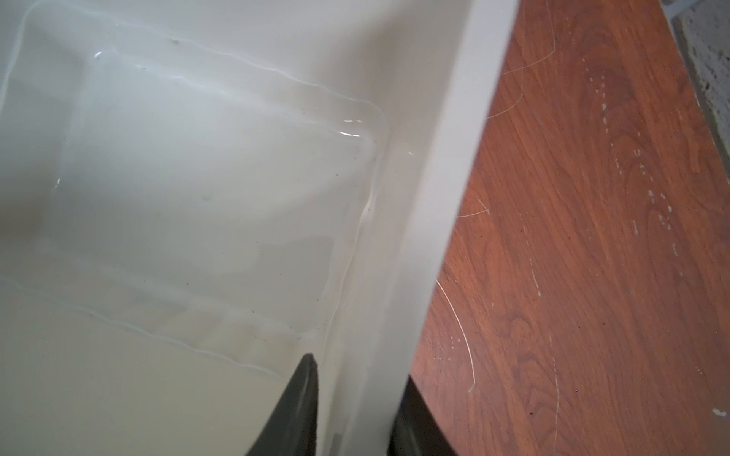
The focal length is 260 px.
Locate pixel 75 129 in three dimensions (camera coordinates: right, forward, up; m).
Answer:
(-0.201, 0.184, 0.064)

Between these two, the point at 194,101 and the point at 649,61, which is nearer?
the point at 194,101

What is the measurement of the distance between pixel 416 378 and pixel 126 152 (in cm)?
27.4

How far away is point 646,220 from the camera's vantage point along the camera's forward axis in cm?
21.0

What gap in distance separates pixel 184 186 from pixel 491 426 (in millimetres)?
300

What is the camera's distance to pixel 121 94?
0.604ft

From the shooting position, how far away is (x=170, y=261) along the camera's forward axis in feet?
0.633

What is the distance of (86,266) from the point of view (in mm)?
190

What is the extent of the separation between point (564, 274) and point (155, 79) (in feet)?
1.129

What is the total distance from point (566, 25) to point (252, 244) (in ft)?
0.997

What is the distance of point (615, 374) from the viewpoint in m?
0.209

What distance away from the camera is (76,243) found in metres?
0.189

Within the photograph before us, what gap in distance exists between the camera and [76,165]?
18.6 cm

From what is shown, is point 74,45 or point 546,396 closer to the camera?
point 74,45

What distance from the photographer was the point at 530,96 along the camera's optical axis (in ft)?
0.690

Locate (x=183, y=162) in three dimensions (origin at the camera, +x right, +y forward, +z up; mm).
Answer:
(-126, 189, 43)

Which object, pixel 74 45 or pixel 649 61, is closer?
pixel 74 45
